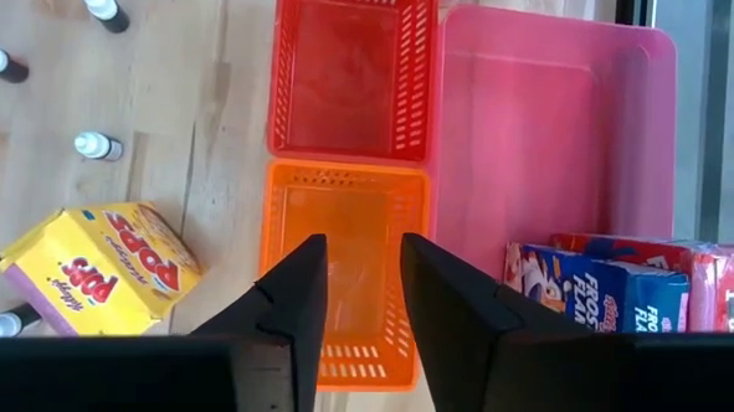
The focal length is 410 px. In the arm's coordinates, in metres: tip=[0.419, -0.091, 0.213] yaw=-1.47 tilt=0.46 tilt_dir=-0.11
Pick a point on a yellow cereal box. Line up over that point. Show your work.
Yellow cereal box: pixel (96, 267)
Spot straight below the gripper: (321, 234)
Gap right in the image ≈ -0.115 m
Gap up in the image ≈ -0.013 m
Image right, in the arm's axes = (cos(yaw), sin(yaw)) = (cos(-1.47), sin(-1.47)) = (0.101, -0.995)
Image up, in the arm's axes = (-sin(yaw), cos(yaw)) = (0.995, 0.101)
Move = gap right · image right + gap up · image up = -0.115 · (0.101, -0.995) + (-0.013) · (0.995, 0.101) = (-0.025, 0.113) m
New position = tip + move = (0.419, -0.091) + (-0.025, 0.113) = (0.394, 0.022) m
Length of the move = √((-0.025)² + 0.113²) = 0.116 m
Lined up before the move (within 0.02 m)? 0.116 ≥ 0.02, so no
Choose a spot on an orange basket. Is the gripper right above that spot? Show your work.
Orange basket: pixel (343, 274)
Spot straight below the gripper: (321, 234)
Gap right in the image ≈ 0.018 m
Gap up in the image ≈ -0.033 m
Image right, in the arm's axes = (cos(yaw), sin(yaw)) = (cos(-1.47), sin(-1.47)) = (0.101, -0.995)
Image up, in the arm's axes = (-sin(yaw), cos(yaw)) = (0.995, 0.101)
Move = gap right · image right + gap up · image up = 0.018 · (0.101, -0.995) + (-0.033) · (0.995, 0.101) = (-0.031, -0.021) m
New position = tip + move = (0.419, -0.091) + (-0.031, -0.021) = (0.388, -0.112) m
Length of the move = √((-0.031)² + (-0.021)²) = 0.037 m
Lined up (within 0.02 m)? 0.037 ≥ 0.02, so no
